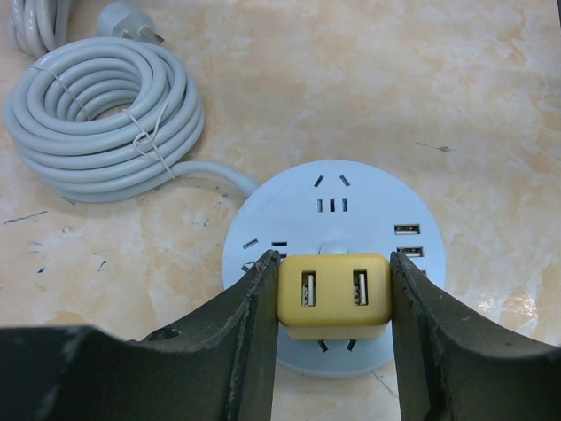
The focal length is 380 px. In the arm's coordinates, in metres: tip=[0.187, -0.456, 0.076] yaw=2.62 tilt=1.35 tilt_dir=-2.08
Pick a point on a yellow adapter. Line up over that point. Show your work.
Yellow adapter: at (334, 285)
Spot straight below the gripper: (336, 262)
Offset right in the image ≈ 0.000 m
Offset up in the image ≈ -0.014 m
Image right, in the arm's axes = (cos(yaw), sin(yaw)) = (cos(2.62), sin(2.62)) = (-0.867, 0.498)
Image up, in the arm's axes = (-sin(yaw), cos(yaw)) = (-0.498, -0.867)
Move = offset right × image right + offset up × image up = 0.000 × (-0.867, 0.498) + (-0.014) × (-0.498, -0.867) = (0.007, 0.012) m
New position = tip + move = (0.187, -0.456) + (0.007, 0.012) = (0.194, -0.444) m
Distance to move = √(0.007² + 0.012²) = 0.014 m
Lined up already (within 0.02 m)? 0.014 < 0.02, so yes
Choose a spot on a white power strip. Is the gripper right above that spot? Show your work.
White power strip: at (329, 208)
Spot straight below the gripper: (336, 262)
Offset right in the image ≈ -0.006 m
Offset up in the image ≈ 0.040 m
Image right, in the arm's axes = (cos(yaw), sin(yaw)) = (cos(2.62), sin(2.62)) = (-0.867, 0.498)
Image up, in the arm's axes = (-sin(yaw), cos(yaw)) = (-0.498, -0.867)
Move = offset right × image right + offset up × image up = -0.006 × (-0.867, 0.498) + 0.040 × (-0.498, -0.867) = (-0.015, -0.038) m
New position = tip + move = (0.187, -0.456) + (-0.015, -0.038) = (0.172, -0.494) m
Distance to move = √((-0.015)² + (-0.038)²) = 0.041 m
Lined up (within 0.02 m)? 0.041 ≥ 0.02, so no
